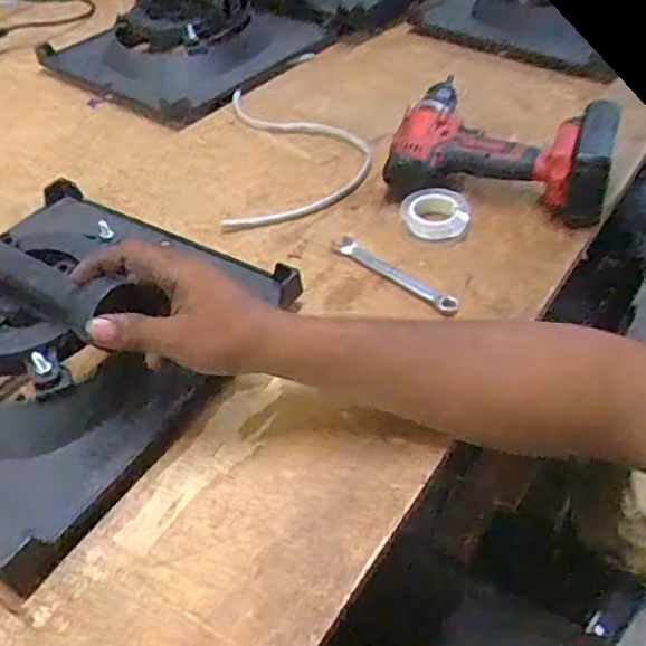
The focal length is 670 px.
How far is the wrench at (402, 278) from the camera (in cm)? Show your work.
Opposite edges: (337, 242), (458, 311)
Physical size across the line of sight ≈ 11.8 cm
Size in the image = √((458 − 337)² + (311 − 242)²) = 139 px
Distance from the camera = focal length × physical size / size in the image = 670 × 11.8 / 139 = 56.9 cm
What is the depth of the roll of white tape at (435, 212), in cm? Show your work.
Opposite edges: (399, 215), (471, 215)
Physical size across the line of sight ≈ 6.5 cm
Size in the image = 471 − 399 = 72 px
Distance from the camera = focal length × physical size / size in the image = 670 × 6.5 / 72 = 60.5 cm
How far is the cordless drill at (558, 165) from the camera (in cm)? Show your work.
Opposite edges: (393, 135), (611, 168)
Physical size across the line of sight ≈ 21.0 cm
Size in the image = √((611 − 393)² + (168 − 135)²) = 220 px
Distance from the camera = focal length × physical size / size in the image = 670 × 21.0 / 220 = 64.0 cm
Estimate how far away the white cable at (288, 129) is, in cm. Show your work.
Opposite edges: (221, 226), (371, 148)
Physical size across the line of sight ≈ 18.1 cm
Size in the image = √((371 − 221)² + (226 − 148)²) = 169 px
Distance from the camera = focal length × physical size / size in the image = 670 × 18.1 / 169 = 71.8 cm
